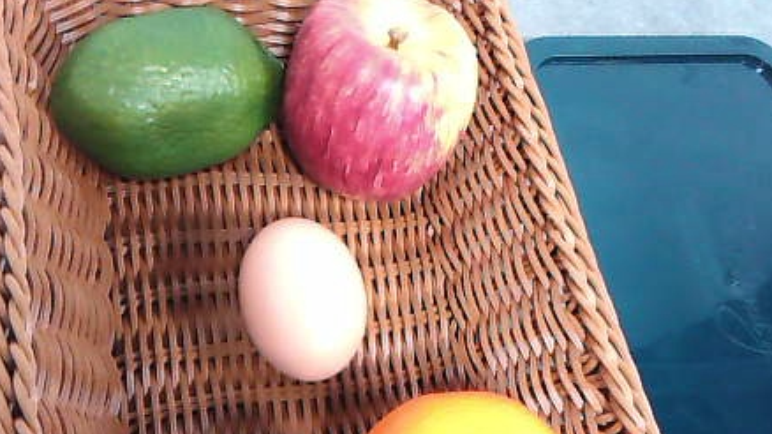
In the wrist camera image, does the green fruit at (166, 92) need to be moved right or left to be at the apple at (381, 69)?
right
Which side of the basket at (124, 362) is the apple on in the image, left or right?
right
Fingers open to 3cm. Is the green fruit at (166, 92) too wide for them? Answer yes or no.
yes
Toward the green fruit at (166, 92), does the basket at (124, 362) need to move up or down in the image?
up
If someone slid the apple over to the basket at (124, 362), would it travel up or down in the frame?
down
